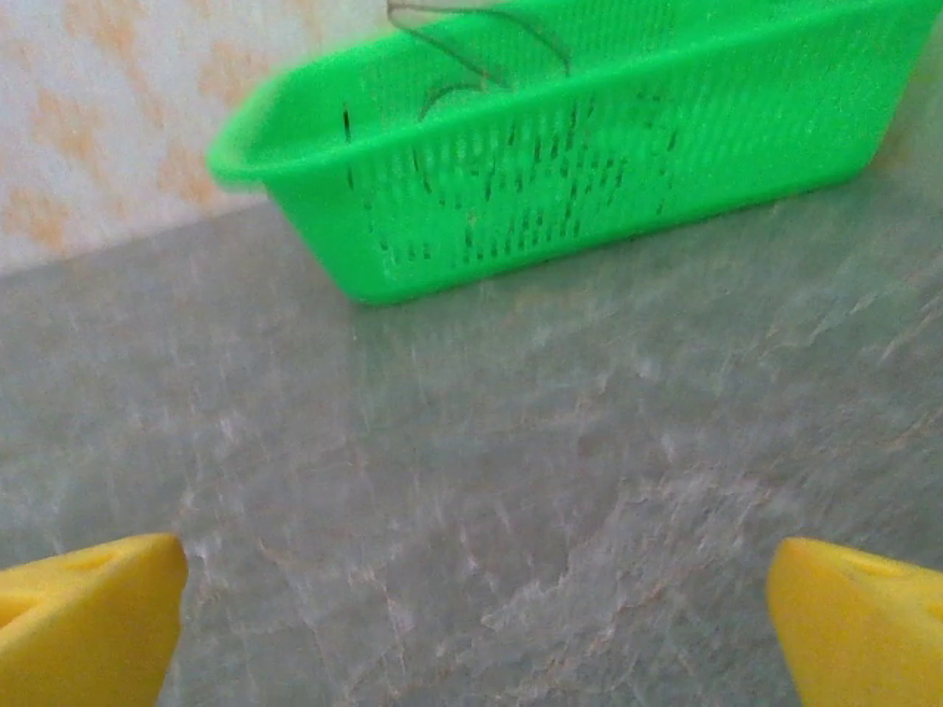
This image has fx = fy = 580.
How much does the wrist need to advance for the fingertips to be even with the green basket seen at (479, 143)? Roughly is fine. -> roughly 0.19 metres
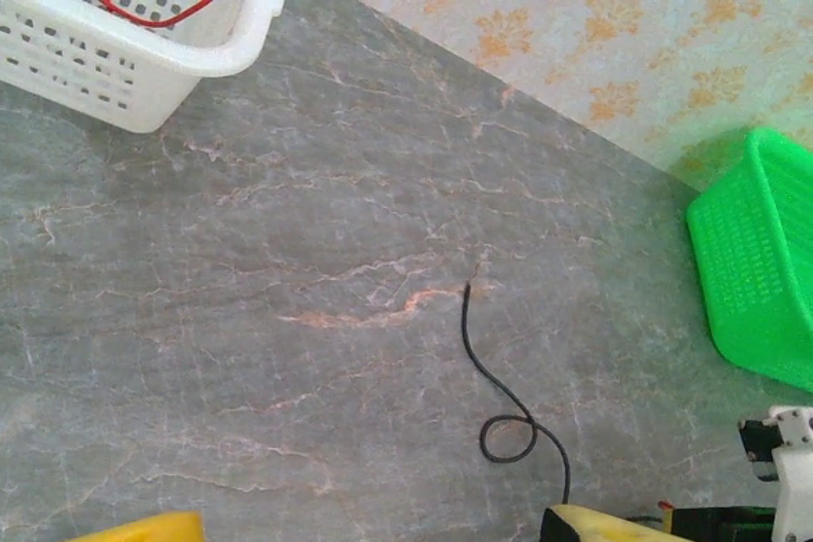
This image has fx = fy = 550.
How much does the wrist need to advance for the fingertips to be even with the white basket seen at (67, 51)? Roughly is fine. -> roughly 0.20 metres
